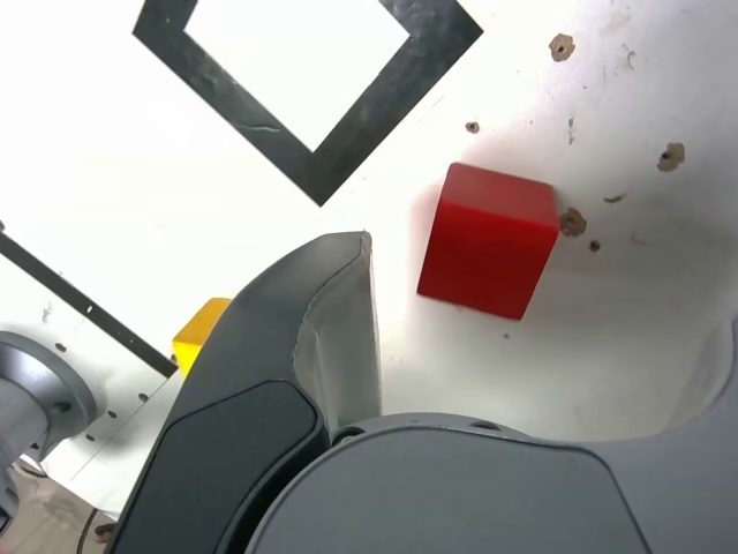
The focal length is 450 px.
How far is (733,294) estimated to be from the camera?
0.179m

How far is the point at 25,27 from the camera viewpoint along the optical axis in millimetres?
200

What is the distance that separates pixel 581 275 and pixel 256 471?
0.171 meters

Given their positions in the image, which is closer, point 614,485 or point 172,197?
point 614,485

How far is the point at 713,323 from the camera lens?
7.39 inches

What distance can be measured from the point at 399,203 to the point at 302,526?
0.159 metres

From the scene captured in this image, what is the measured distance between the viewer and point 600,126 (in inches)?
6.31

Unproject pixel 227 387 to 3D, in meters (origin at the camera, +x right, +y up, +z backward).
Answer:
(-0.023, -0.018, -0.075)

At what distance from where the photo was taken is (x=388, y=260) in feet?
0.703

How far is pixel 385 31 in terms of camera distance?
0.533 feet

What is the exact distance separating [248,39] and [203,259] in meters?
0.116

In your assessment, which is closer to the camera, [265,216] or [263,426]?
[263,426]

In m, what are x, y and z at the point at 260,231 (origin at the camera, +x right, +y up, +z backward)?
(-0.053, 0.023, -0.225)

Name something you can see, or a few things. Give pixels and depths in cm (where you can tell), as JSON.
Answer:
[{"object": "red cube", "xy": [487, 239], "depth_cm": 15.1}, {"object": "thin black strip", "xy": [81, 302], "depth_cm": 29.4}, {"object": "yellow cube", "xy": [203, 330]}]

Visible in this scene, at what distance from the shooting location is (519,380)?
231 mm

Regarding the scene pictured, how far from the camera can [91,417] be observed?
1.184ft

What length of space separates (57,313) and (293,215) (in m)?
0.209
